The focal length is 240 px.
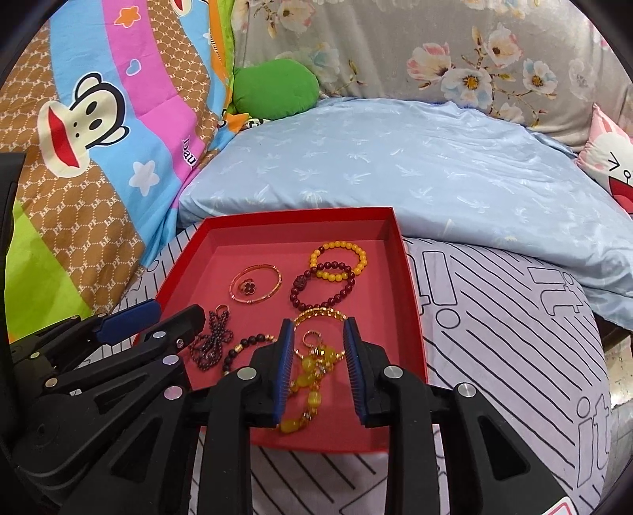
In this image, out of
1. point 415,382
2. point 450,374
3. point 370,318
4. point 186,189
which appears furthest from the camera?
point 186,189

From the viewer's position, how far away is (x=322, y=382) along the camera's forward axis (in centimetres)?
18.3

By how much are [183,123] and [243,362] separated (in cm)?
47.4

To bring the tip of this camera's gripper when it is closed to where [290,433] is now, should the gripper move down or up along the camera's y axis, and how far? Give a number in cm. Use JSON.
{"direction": "down", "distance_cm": 9.0}

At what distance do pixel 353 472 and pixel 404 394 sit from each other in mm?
126

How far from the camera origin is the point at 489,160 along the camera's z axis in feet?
1.299

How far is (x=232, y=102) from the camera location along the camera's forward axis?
0.690m

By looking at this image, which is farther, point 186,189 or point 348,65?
point 348,65

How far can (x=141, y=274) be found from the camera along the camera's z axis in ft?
1.034

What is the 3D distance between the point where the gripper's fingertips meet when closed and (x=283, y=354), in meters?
0.040

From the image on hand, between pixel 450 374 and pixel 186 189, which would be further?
pixel 186 189

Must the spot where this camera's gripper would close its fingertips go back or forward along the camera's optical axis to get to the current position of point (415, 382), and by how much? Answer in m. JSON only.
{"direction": "back", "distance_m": 0.059}

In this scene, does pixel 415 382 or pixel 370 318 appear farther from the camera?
pixel 370 318

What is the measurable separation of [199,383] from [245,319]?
8.1cm

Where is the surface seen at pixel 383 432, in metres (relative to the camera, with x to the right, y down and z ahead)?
(0.049, 0.124, 0.148)

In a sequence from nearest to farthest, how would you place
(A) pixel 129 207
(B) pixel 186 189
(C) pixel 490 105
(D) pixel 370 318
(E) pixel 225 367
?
(E) pixel 225 367 → (D) pixel 370 318 → (A) pixel 129 207 → (B) pixel 186 189 → (C) pixel 490 105

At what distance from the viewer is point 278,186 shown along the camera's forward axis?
1.144 ft

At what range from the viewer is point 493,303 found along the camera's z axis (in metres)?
0.211

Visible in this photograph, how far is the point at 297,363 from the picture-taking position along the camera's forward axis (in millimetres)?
199

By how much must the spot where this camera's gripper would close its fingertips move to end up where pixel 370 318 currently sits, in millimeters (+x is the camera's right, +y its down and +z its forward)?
(48, 12, 94)

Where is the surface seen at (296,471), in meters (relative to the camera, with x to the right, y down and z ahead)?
(-0.016, 0.150, 0.133)

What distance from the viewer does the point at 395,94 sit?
2.543 feet

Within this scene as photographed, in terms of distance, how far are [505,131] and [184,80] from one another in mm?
977

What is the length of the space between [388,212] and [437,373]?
18.0cm

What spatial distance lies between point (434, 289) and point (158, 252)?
16.87 inches

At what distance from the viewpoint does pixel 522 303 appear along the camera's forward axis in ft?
0.661

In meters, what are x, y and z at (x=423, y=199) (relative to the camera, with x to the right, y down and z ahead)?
(0.144, -0.092, 0.303)
